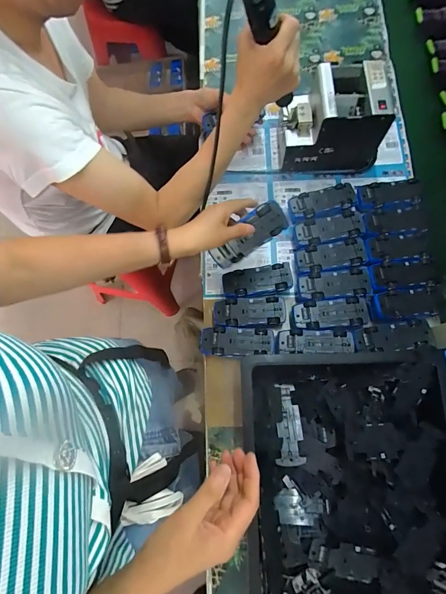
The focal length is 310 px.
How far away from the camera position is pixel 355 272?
587 mm

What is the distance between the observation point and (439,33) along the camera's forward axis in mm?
793

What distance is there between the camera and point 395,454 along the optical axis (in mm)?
453

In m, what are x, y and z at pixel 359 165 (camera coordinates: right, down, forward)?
(0.295, -0.285, 0.679)

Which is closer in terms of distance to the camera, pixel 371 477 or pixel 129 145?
pixel 371 477

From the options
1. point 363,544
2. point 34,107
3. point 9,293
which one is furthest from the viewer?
point 363,544

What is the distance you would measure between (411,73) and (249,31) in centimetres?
56.2

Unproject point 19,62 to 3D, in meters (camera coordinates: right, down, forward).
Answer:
(-0.278, -0.320, 0.429)

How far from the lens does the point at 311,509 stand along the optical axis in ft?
1.63

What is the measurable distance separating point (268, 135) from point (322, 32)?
14.79 inches

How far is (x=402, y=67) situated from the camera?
78.4 centimetres

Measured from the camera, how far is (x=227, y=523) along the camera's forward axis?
0.29m

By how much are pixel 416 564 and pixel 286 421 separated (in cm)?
26.2

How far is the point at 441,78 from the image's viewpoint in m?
0.74

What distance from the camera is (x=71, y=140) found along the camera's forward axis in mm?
456

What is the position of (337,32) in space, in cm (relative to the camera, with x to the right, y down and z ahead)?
(30.6, -70.4, 83.7)

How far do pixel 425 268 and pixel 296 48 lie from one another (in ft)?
1.42

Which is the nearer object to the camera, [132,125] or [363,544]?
[363,544]

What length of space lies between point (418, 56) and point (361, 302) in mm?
687

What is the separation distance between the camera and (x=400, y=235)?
60.8 cm

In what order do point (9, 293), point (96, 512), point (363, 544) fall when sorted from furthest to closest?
point (363, 544) > point (9, 293) > point (96, 512)

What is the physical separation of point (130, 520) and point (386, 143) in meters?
0.84

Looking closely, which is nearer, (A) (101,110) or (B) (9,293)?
(B) (9,293)
